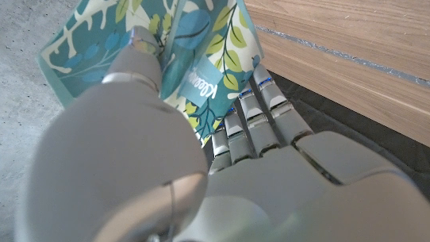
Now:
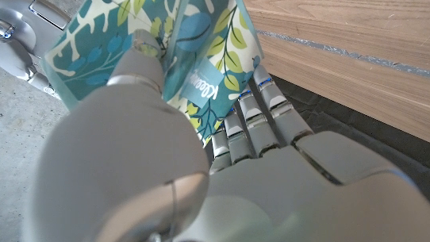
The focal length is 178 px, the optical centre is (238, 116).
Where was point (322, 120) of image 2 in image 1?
[299, 107]
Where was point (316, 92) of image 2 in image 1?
[294, 81]
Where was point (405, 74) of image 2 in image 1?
[361, 67]
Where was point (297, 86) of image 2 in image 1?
[277, 75]
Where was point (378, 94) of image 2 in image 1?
[344, 84]
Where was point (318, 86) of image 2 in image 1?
[295, 76]
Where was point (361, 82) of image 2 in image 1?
[329, 72]
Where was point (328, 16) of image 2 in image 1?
[299, 13]
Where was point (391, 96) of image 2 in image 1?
[353, 85]
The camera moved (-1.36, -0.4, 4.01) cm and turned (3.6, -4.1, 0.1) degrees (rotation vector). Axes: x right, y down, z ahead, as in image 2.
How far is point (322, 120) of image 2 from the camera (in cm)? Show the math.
In image 1: (299, 107)
Lens distortion: small
With the camera's turn undone = (299, 107) rotated by (-3.6, 4.1, -0.1) degrees = (314, 118)
Shift in x = 314 − 322 = -8 px, too small to triangulate
Depth by eye ≈ 60.4 cm
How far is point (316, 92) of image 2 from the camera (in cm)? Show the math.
In image 1: (294, 81)
Lens distortion: small
With the camera's turn undone = (294, 81) rotated by (-3.6, 4.1, -0.1) degrees = (308, 92)
Shift in x = 308 − 316 = -8 px, too small to triangulate
Depth by eye ≈ 62.2 cm
